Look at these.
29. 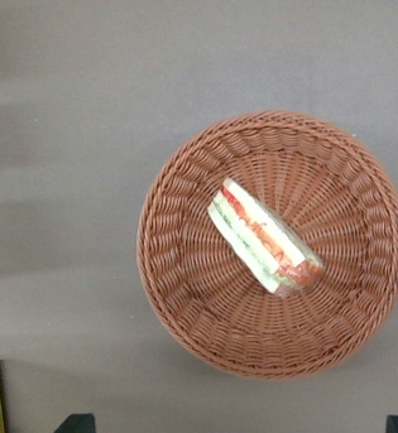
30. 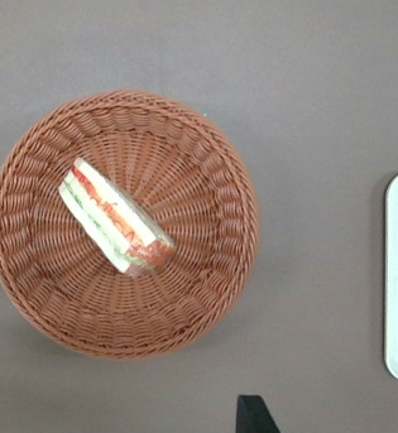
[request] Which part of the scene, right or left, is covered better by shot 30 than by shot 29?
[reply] right
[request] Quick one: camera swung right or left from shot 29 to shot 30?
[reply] right
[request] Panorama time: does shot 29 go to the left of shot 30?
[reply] yes
